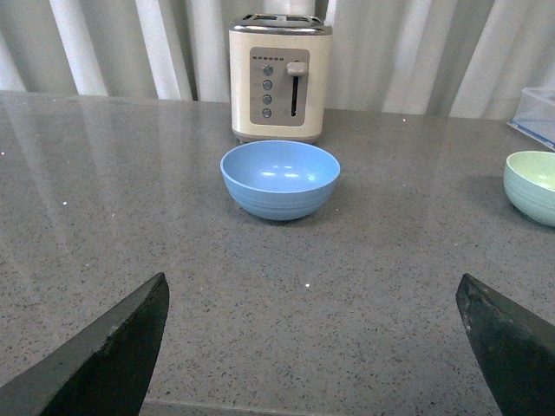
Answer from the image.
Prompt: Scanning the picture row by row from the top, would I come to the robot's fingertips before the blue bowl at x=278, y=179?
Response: No.

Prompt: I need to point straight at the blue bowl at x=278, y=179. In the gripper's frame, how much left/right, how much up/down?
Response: Left 0.6 centimeters / down 11.6 centimeters.

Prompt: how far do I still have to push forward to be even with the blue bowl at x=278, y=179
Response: Approx. 33.0 centimeters.

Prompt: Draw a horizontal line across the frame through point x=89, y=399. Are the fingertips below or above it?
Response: Above.

